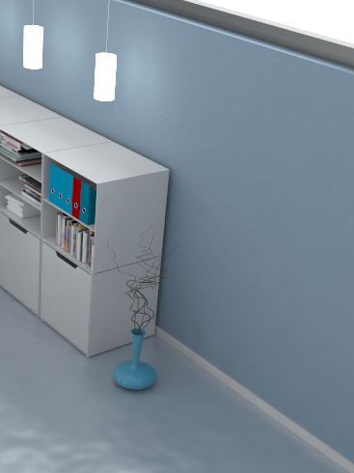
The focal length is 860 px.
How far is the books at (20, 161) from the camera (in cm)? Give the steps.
Opposite edges: (0, 156), (42, 156)
Physical size ≈ 28.4 cm
Apparent size = 42 − 0 = 42 px
Distance = focal length × physical size ÷ apparent size = 860 × 28.4 ÷ 42 = 581.5 cm
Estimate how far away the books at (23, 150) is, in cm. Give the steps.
Opposite edges: (0, 150), (41, 154)
Physical size ≈ 28.8 cm
Apparent size = √((41 − 0)² + (154 − 150)²) = 41 px
Distance = focal length × physical size ÷ apparent size = 860 × 28.8 ÷ 41 = 604.1 cm
